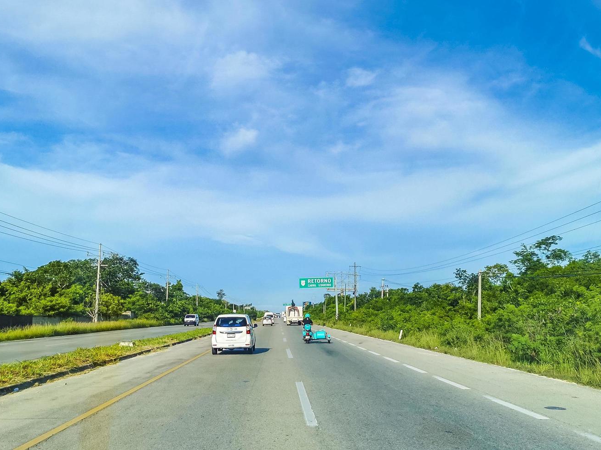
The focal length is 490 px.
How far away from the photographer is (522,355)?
17525 millimetres

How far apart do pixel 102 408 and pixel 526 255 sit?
2428 inches

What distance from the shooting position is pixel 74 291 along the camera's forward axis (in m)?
61.6

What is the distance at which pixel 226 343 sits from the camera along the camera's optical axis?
70.5ft

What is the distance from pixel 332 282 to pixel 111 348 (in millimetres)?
53980

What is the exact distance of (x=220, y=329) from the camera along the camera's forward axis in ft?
70.9

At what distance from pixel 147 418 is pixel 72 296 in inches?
2322

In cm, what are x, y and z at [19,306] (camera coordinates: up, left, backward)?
(-908, 3111, -5271)

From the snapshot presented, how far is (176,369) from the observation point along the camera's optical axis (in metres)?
15.4

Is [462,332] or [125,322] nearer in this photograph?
[462,332]

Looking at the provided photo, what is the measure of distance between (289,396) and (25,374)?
7.30 meters

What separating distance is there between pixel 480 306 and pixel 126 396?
3111cm

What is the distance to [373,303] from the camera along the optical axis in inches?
3100

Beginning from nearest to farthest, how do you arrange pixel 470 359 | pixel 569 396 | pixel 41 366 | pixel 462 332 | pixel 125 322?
pixel 569 396 < pixel 41 366 < pixel 470 359 < pixel 462 332 < pixel 125 322

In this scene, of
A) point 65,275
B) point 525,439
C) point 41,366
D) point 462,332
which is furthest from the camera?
point 65,275

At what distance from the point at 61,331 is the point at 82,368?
32464 millimetres

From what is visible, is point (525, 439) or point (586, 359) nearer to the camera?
point (525, 439)

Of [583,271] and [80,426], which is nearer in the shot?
[80,426]

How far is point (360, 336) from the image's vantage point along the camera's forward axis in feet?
135

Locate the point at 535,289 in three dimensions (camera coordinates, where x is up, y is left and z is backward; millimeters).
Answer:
(-5927, -21338, -45509)

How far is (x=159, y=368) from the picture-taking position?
15598 millimetres

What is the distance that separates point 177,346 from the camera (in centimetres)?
2704

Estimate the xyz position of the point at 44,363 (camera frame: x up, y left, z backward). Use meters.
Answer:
(-4.18, 7.67, -14.34)
